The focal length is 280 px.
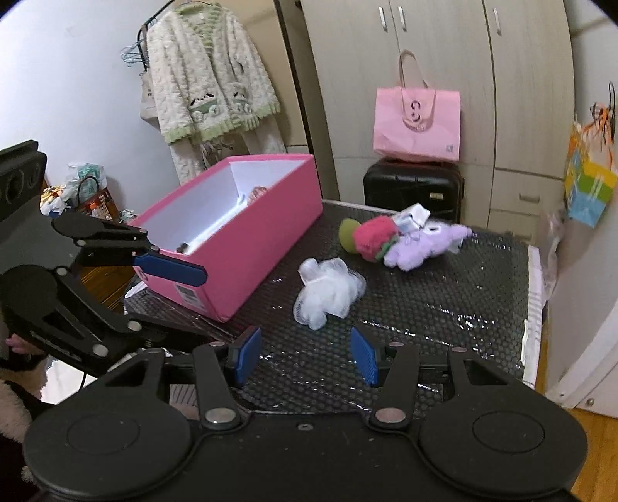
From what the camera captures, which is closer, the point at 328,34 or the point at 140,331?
the point at 140,331

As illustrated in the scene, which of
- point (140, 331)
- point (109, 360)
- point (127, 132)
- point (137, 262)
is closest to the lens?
point (109, 360)

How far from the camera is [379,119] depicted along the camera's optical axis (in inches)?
36.60

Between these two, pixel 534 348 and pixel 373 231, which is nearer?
pixel 534 348

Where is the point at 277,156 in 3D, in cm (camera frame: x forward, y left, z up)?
(49.0, 4.9, 19.9)

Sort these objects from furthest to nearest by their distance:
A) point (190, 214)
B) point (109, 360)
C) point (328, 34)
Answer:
1. point (328, 34)
2. point (190, 214)
3. point (109, 360)

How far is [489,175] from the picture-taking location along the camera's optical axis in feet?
3.10

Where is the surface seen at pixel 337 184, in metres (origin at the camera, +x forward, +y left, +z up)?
(1.319, -0.153, 0.392)

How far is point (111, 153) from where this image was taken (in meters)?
1.24

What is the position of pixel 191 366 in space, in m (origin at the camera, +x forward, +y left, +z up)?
(0.091, 0.040, -0.034)

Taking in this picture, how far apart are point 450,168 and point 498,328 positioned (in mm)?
838

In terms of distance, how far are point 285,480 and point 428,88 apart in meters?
1.17

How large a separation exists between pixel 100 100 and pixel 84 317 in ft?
5.43

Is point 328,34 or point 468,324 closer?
point 468,324

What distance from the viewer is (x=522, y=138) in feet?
2.55

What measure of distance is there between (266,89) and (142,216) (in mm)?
1014

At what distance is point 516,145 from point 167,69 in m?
1.38

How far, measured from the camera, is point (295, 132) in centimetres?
135.4

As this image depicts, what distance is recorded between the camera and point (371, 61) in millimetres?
872

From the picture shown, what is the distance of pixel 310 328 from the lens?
0.31m

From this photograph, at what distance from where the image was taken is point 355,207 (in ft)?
1.69

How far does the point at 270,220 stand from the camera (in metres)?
0.39

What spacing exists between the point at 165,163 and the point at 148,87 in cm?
51.1
